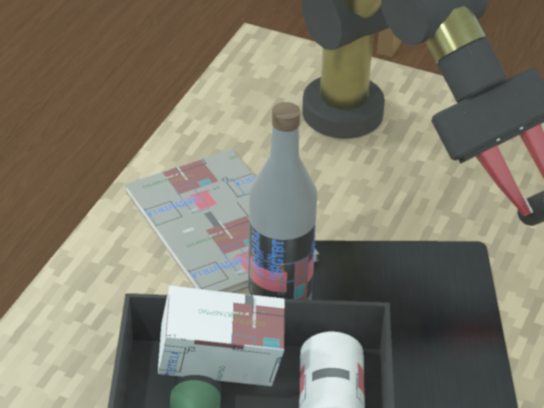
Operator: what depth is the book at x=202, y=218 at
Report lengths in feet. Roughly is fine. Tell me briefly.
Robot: Looks like 6 feet.
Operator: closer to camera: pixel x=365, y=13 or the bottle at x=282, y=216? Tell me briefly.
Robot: Going with the bottle at x=282, y=216.
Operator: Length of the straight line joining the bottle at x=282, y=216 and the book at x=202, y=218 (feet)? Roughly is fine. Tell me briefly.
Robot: Roughly 1 foot in a straight line.
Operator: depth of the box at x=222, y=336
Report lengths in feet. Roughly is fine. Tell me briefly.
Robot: That's 5 feet.
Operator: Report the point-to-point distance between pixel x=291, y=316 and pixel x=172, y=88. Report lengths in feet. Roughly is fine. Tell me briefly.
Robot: About 6 feet apart.
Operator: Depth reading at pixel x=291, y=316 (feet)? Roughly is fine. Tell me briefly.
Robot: Depth: 5 feet.
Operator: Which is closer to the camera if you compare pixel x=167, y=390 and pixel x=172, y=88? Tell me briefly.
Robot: It's pixel x=167, y=390.
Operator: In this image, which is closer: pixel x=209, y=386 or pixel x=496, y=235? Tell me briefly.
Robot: That would be pixel x=209, y=386.
